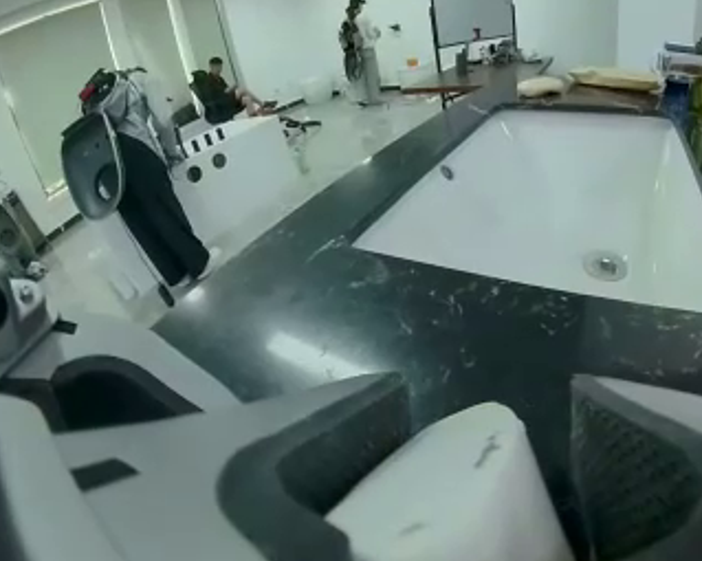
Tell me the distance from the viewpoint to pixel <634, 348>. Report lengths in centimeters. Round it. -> Approximately 12 centimeters.
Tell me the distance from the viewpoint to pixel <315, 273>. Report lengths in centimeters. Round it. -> Approximately 26 centimeters.
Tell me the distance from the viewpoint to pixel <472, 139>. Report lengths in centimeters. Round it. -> Approximately 43 centimeters.
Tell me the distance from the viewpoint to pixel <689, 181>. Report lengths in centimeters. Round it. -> Approximately 21 centimeters.
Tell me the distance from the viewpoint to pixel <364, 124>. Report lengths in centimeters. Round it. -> Approximately 413 centimeters.
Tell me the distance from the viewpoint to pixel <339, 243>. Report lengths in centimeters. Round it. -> Approximately 28 centimeters.
